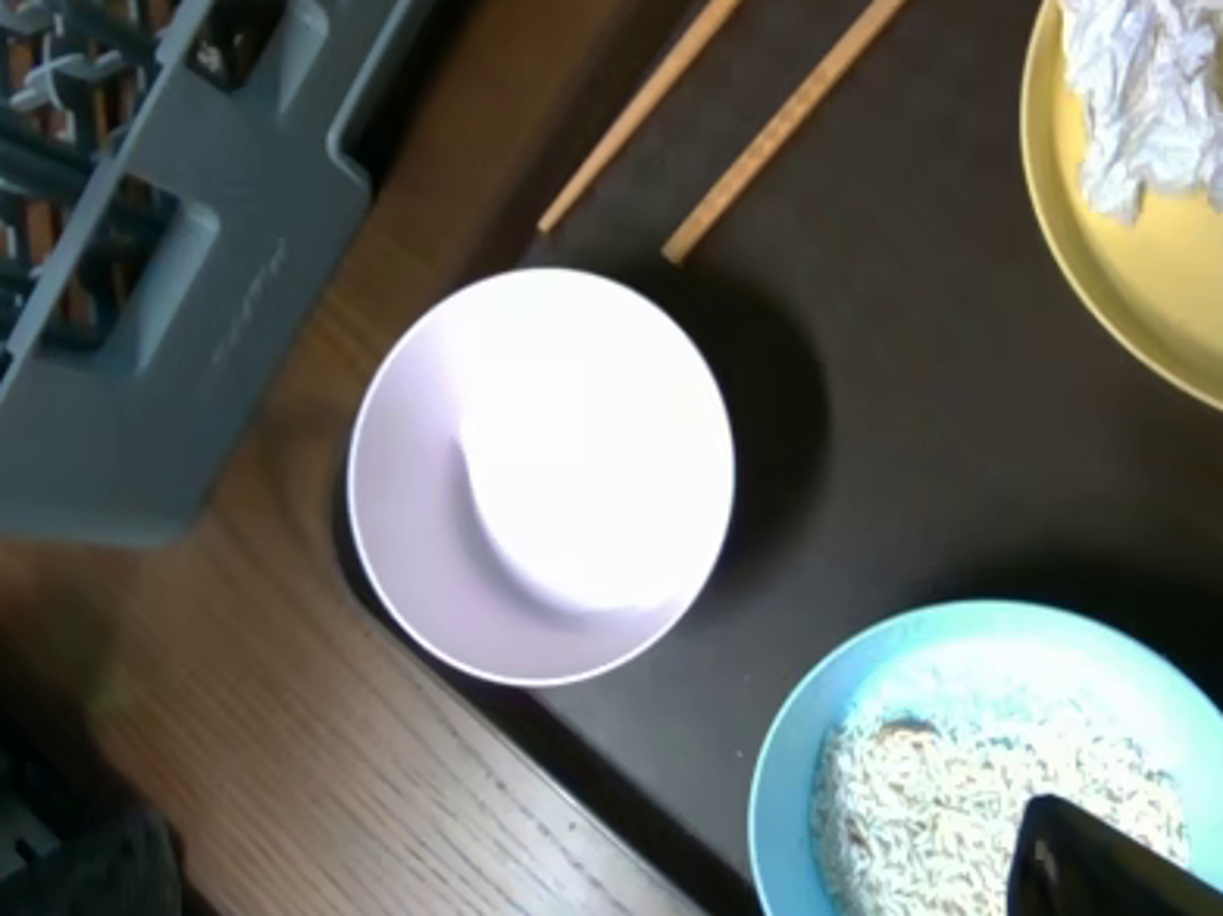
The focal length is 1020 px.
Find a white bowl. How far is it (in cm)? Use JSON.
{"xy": [542, 445], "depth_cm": 33.8}
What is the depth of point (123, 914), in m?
0.09
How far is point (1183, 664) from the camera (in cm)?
27.5
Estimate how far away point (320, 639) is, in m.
0.37
